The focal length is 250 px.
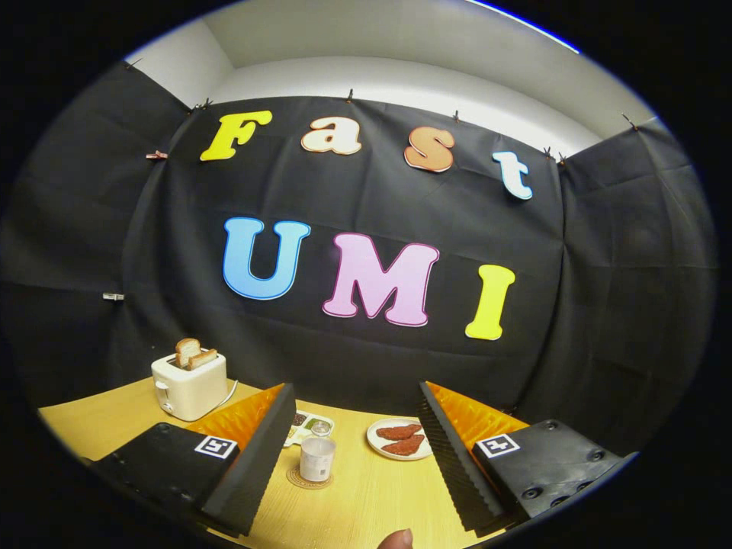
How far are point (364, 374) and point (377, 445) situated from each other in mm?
314

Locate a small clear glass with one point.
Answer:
(322, 427)

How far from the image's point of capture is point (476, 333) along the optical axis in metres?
0.76

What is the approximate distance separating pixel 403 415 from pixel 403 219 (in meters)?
0.77

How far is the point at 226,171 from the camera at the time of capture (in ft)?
2.64

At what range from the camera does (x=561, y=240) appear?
2.576ft

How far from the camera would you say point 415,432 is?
52.4 cm

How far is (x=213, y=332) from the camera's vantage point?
2.488 feet

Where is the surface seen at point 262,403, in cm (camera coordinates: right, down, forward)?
(-5.6, 8.0, 11.0)

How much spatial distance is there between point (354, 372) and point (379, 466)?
1.310ft

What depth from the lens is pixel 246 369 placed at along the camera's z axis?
74.7 centimetres

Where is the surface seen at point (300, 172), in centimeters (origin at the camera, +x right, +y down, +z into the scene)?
(-23.0, -42.0, 80.5)

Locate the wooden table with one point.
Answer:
(369, 496)

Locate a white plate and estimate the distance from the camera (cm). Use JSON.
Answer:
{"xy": [376, 442], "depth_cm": 45.5}

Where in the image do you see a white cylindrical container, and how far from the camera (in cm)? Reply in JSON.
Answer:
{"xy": [316, 459], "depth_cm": 28.6}

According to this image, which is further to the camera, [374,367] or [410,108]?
[410,108]

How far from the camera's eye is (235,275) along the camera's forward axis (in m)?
0.77

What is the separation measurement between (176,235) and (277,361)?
27.51 inches

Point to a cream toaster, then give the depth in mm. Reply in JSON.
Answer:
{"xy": [189, 386], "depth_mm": 389}

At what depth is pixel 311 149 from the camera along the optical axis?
0.82 meters

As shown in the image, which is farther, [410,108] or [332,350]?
[410,108]
